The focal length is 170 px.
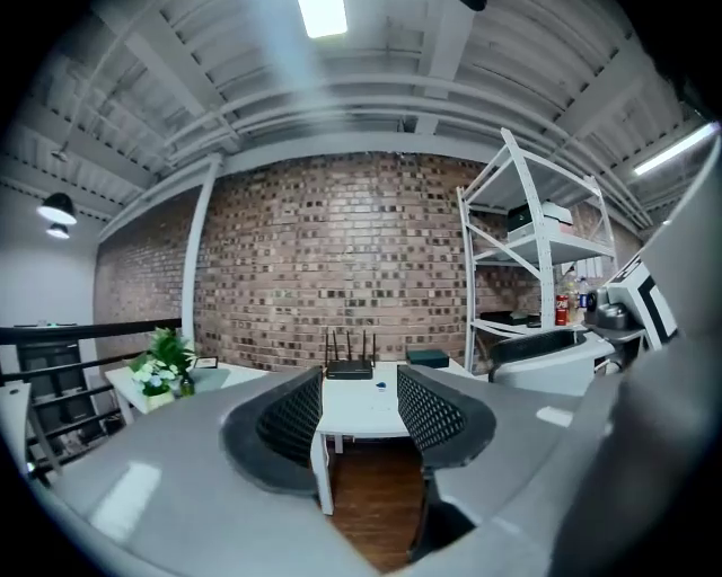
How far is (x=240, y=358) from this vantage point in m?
1.073

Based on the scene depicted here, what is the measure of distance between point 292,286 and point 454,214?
1.272 m

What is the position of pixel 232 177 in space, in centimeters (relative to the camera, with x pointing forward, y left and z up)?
(121.1, 119.8, 100.4)

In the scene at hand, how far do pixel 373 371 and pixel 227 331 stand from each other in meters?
1.129

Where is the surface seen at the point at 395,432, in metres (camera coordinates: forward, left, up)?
(0.448, -0.112, -0.484)

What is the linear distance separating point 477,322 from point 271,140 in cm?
233.2

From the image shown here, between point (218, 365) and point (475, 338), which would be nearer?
point (218, 365)

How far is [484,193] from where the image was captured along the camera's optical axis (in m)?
0.913

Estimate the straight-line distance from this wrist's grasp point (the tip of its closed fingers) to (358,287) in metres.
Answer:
0.990

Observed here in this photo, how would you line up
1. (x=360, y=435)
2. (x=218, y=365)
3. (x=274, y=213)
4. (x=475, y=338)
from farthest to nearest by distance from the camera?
(x=274, y=213) > (x=475, y=338) > (x=218, y=365) > (x=360, y=435)

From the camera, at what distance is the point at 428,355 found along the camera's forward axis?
944 mm

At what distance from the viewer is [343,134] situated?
3.917ft

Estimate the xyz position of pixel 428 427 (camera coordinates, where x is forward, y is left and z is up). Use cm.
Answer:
(7.4, -3.7, -8.0)

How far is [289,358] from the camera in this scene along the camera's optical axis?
1068 millimetres

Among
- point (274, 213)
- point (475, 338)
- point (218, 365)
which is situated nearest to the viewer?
point (218, 365)

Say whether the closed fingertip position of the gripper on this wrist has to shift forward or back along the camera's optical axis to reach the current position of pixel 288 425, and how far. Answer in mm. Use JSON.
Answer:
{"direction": "back", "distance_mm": 36}

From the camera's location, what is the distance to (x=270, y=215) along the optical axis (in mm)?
1160

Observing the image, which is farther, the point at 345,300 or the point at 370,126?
the point at 370,126

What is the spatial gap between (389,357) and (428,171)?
142.3 cm

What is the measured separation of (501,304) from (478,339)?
0.322 m

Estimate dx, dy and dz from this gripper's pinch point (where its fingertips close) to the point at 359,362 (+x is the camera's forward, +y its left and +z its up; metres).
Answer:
(0.833, 0.019, -0.403)

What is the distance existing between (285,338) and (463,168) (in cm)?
193.7

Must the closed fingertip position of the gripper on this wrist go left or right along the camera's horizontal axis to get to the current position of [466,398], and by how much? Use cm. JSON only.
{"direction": "right", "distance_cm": 3.9}

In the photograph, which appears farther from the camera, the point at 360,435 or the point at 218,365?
the point at 218,365

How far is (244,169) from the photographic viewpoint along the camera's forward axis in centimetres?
121.1

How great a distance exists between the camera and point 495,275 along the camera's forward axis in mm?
1074

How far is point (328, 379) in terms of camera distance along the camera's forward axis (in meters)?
0.802
